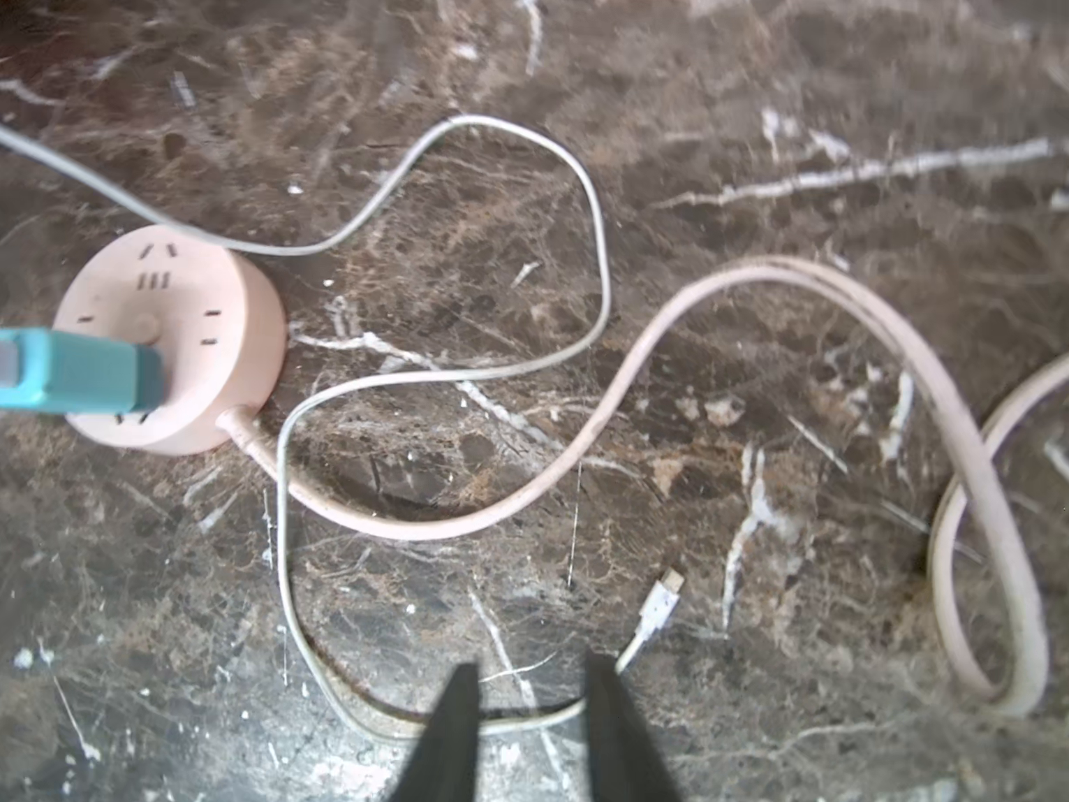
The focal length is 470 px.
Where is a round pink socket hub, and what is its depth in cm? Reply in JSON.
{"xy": [168, 292], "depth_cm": 21.7}
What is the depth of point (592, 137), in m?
0.238
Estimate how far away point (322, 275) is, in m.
0.242
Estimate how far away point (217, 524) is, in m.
0.225
